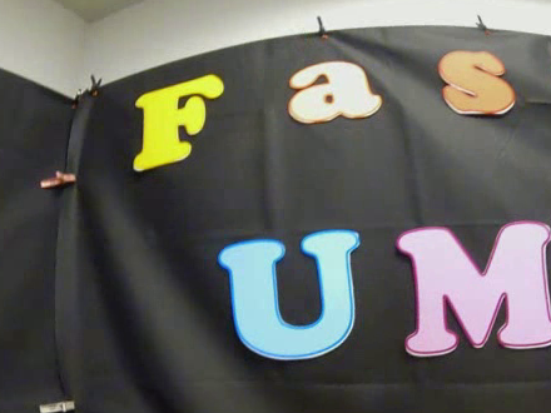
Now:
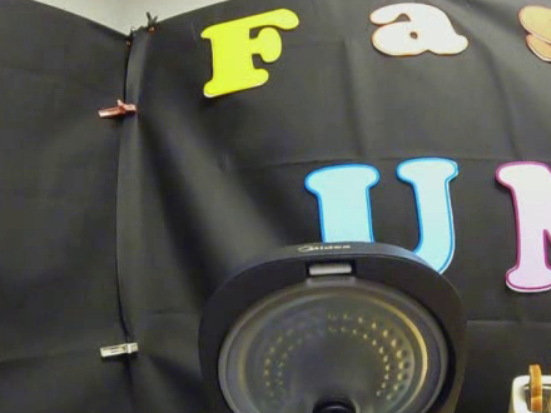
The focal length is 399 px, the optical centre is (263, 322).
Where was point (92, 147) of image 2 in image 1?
[33, 218]
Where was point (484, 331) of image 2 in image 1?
[385, 393]
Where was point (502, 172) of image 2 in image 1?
[403, 239]
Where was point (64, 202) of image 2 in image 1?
[7, 271]
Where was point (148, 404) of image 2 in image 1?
out of view
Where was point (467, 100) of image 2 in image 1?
[374, 166]
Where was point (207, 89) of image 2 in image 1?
[136, 163]
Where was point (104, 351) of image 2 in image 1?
[43, 408]
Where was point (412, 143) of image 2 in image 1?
[318, 215]
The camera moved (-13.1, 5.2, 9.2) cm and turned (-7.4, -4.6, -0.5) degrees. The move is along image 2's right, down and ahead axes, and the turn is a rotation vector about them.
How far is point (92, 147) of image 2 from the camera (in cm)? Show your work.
In image 1: (33, 218)
Lens distortion: too large to triangulate
Depth by eye ≈ 91.0 cm
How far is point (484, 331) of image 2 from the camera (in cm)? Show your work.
In image 1: (385, 393)
Lens distortion: too large to triangulate
Depth by eye ≈ 76.5 cm
